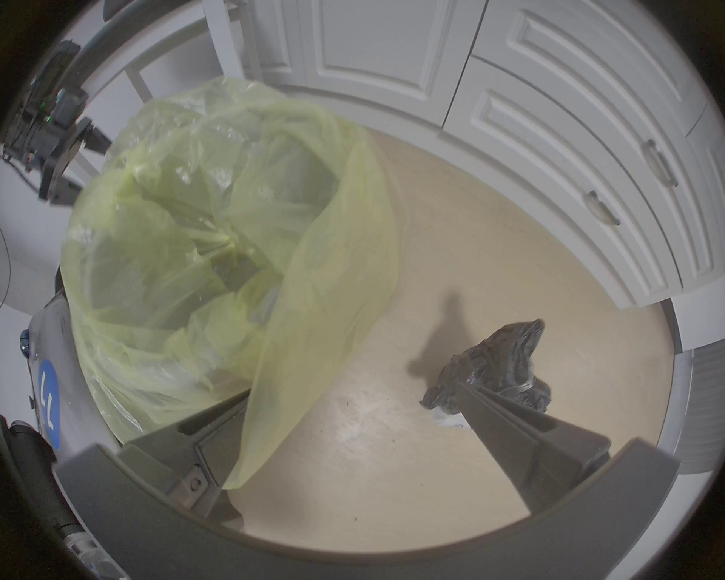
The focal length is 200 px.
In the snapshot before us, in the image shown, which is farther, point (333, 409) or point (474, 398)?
point (333, 409)

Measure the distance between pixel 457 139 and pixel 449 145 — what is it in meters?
0.029

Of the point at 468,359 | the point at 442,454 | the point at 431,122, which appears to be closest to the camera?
the point at 468,359

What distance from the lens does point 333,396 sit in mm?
275

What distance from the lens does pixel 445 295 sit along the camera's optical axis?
1.069 feet

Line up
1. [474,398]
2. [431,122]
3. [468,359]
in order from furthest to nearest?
[431,122] → [468,359] → [474,398]

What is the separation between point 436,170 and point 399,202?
6.25 inches

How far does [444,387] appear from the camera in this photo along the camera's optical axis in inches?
8.27

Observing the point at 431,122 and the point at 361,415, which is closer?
the point at 361,415

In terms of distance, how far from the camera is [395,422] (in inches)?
10.54

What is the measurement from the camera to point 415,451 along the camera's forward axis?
254 millimetres

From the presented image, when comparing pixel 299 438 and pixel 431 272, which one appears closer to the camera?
pixel 299 438

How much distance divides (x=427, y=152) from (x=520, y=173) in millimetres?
233

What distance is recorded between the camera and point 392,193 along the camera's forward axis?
1.211 ft

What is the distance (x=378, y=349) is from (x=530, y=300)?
1.094 feet

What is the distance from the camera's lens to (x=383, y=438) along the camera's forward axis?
10.23 inches

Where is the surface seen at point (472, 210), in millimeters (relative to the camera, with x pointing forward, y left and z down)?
(382, -245, -177)

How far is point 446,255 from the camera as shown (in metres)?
0.347

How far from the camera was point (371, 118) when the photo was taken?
1.369 feet

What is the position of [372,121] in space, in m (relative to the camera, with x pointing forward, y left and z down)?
(0.423, -0.028, -0.453)

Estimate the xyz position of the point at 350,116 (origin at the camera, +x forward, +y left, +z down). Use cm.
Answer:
(43.9, 3.2, -48.8)

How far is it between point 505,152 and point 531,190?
0.370ft

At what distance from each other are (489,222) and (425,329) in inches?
11.24
